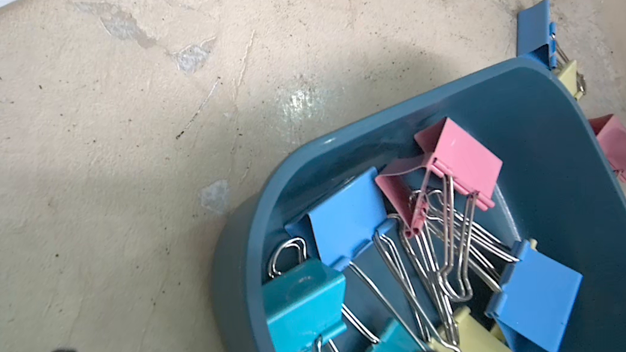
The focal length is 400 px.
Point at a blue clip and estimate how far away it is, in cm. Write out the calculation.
Position in the image: (530, 308)
Edge pixels: (513, 350), (553, 260)
Size in pixels = sqrt((553 - 513)**2 + (350 - 260)**2) = 98 px
Actual size ~ 5.1 cm
Depth = focal length * actual size / size in pixels = 400 * 5.1 / 98 = 20.8 cm
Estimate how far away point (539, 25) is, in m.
0.337
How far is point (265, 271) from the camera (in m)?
0.187
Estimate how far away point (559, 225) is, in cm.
24.7
